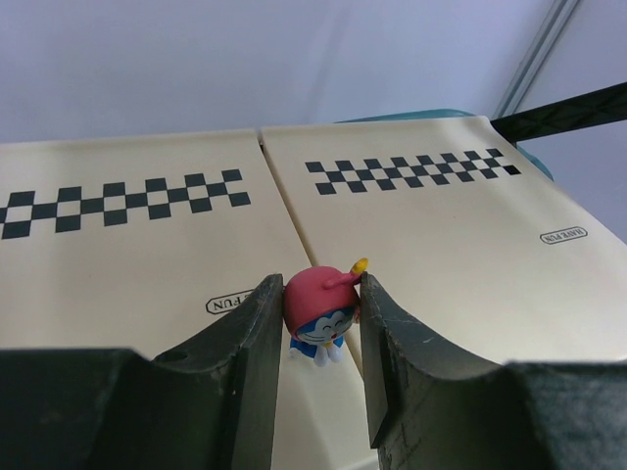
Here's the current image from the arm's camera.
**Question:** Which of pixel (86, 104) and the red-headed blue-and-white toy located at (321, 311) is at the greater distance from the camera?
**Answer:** pixel (86, 104)

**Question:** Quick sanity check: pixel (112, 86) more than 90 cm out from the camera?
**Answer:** no

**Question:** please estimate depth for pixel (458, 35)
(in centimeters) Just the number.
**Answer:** 59.3

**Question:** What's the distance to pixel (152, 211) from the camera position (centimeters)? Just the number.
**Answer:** 23.0

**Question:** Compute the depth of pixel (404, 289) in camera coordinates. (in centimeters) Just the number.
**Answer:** 21.8

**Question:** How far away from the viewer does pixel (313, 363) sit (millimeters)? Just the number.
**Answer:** 177

